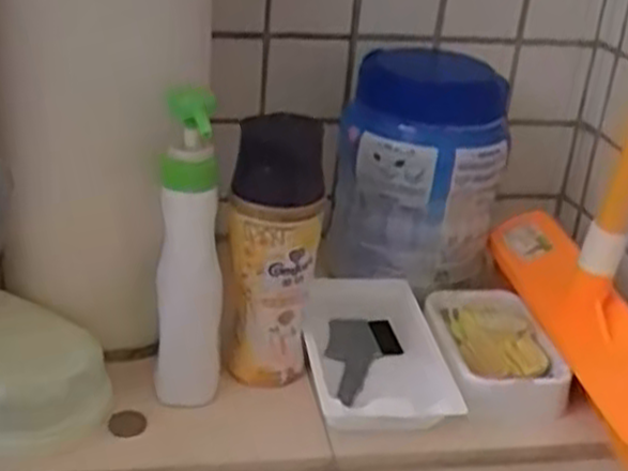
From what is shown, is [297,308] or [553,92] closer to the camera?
[297,308]

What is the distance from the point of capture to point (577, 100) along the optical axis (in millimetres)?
836

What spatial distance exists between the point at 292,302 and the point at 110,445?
15.6cm

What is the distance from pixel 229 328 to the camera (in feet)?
2.036

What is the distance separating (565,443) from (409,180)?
0.225 meters

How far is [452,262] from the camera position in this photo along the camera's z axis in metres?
0.720

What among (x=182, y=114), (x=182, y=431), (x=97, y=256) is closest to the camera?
(x=182, y=114)

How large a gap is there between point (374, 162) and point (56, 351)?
285 millimetres

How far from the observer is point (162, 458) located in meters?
0.558

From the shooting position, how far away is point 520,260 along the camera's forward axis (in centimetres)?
73.8

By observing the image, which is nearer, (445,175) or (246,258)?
(246,258)

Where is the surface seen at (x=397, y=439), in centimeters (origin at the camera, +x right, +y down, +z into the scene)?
(5.6, 13.6, 57.2)

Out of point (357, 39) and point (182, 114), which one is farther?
point (357, 39)

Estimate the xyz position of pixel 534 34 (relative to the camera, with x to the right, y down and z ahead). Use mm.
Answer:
(204, -186, 797)

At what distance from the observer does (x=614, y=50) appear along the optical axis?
81.2 cm

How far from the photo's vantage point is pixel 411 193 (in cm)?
67.5

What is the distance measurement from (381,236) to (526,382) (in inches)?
6.55

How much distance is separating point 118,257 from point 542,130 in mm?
442

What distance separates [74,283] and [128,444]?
0.180 meters

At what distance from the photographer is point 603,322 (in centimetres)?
63.6

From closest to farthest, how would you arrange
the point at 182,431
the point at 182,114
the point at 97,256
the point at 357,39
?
the point at 182,114 < the point at 182,431 < the point at 97,256 < the point at 357,39

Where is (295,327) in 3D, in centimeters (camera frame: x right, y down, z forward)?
(-1.3, 6.6, 61.3)

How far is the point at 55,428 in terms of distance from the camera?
21.24 inches
